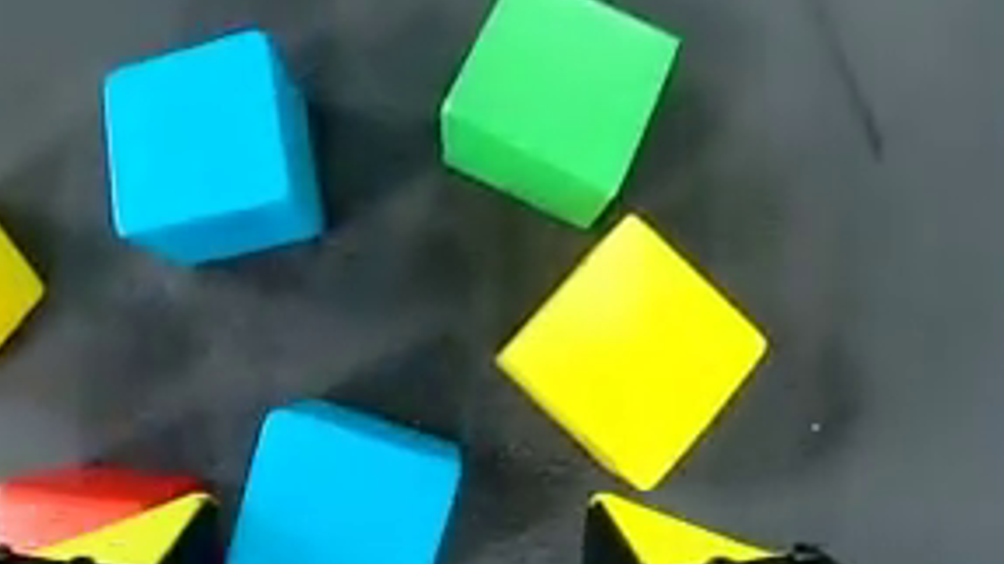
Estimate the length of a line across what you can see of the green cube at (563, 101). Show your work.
Actual span ≈ 3.0 cm
Opposite edges: (468, 56), (642, 140)
Apparent span = √((642 − 468)² + (140 − 56)²) = 193 px
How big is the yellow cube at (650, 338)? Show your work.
Actual span ≈ 3.0 cm
Opposite edges: (567, 430), (706, 277)
Apparent span = √((706 − 567)² + (430 − 277)²) = 207 px
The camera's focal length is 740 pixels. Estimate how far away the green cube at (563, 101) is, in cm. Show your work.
Depth = focal length × actual span ÷ apparent span = 740 × 3.0 ÷ 193 = 11.5 cm
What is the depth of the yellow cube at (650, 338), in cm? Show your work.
Depth = focal length × actual span ÷ apparent span = 740 × 3.0 ÷ 207 = 10.7 cm
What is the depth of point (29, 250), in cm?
14.3
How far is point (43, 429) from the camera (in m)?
0.136
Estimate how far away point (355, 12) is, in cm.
14.8
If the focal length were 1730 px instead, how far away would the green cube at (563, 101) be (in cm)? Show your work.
Depth = focal length × actual span ÷ apparent span = 1730 × 3.0 ÷ 193 = 26.9 cm
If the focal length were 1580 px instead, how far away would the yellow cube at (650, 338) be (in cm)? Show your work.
Depth = focal length × actual span ÷ apparent span = 1580 × 3.0 ÷ 207 = 22.9 cm
